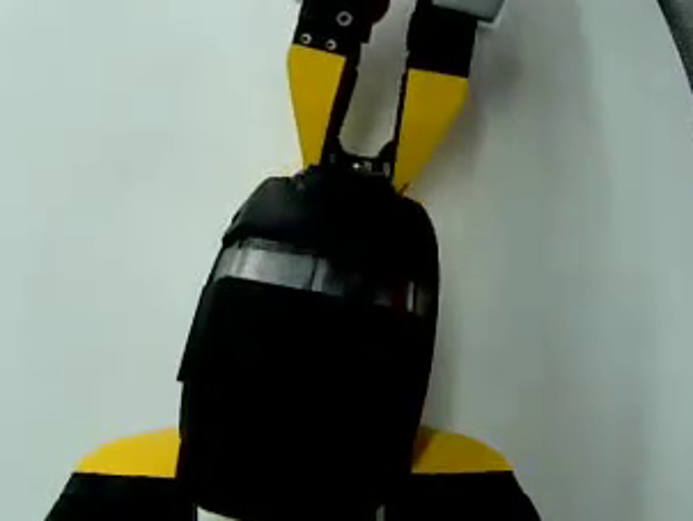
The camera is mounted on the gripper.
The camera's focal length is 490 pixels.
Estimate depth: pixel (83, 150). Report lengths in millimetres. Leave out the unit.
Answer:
189
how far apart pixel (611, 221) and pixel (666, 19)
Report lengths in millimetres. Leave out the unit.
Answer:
209
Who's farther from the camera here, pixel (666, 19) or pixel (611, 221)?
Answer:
pixel (666, 19)
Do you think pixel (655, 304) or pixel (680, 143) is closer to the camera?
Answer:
pixel (655, 304)
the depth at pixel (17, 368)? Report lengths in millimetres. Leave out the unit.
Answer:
153
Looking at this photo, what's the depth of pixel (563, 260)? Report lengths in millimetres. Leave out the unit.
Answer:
180
